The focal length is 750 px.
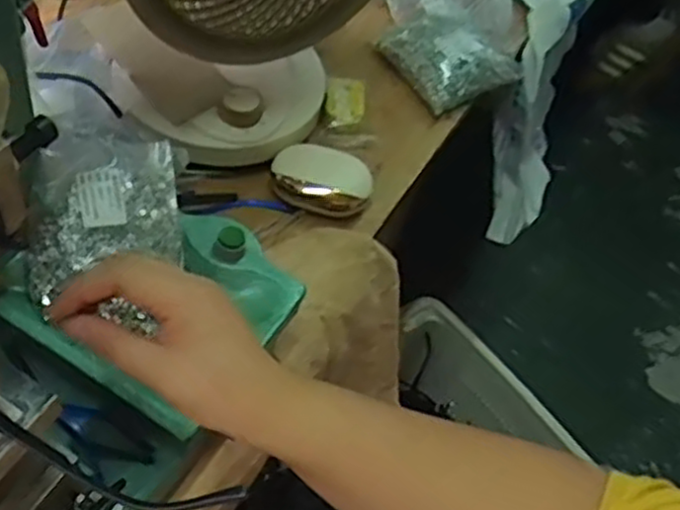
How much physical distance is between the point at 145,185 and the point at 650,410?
1.314 metres

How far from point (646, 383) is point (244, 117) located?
1254 mm

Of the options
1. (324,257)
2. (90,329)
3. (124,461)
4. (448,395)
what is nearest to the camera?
(90,329)

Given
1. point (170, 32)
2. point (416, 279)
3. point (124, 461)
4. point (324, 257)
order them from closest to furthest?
point (124, 461) < point (170, 32) < point (324, 257) < point (416, 279)

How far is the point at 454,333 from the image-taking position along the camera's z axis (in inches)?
47.25

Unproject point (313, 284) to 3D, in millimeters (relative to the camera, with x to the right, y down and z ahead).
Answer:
(-23, 24, 618)

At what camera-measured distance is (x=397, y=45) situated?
31.48 inches

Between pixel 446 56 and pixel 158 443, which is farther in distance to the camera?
pixel 446 56

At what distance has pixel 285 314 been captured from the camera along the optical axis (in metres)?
0.526

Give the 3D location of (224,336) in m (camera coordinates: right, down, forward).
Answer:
(-0.054, 0.038, 0.346)

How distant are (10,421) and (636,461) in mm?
1379

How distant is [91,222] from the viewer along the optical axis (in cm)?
49.7

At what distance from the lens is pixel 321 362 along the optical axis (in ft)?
1.991

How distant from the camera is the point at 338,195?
65.7 cm

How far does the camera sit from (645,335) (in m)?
1.712

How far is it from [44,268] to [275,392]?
0.712 feet

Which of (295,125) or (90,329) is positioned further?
(295,125)

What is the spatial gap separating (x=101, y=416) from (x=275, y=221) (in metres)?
0.264

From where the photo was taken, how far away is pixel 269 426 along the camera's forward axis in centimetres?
36.7

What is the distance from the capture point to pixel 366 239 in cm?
65.4

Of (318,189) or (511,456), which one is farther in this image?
(318,189)

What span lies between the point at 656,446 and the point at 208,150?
1.163 meters

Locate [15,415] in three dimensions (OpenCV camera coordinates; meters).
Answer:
(-0.145, 0.072, 0.312)
